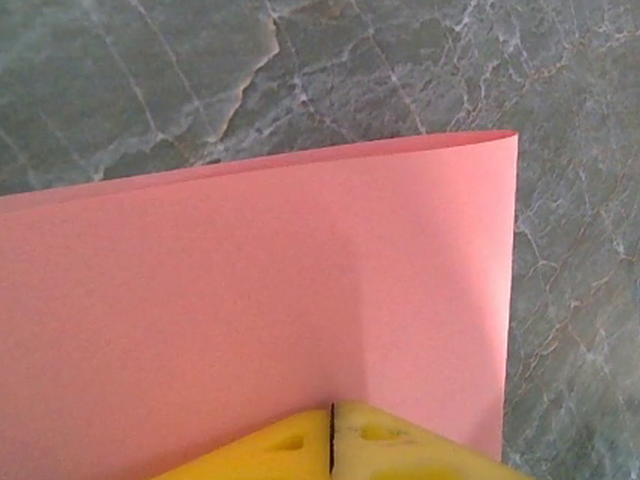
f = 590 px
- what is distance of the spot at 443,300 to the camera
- Roughly 0.104 m.
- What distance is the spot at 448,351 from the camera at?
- Approximately 0.107 m.
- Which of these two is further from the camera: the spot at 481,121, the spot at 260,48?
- It's the spot at 481,121.
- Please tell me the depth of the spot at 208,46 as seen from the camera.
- The depth is 0.074 m.
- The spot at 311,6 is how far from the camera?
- The camera is 0.083 m from the spot at 311,6.
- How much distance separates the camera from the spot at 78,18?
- Close to 0.064 m.
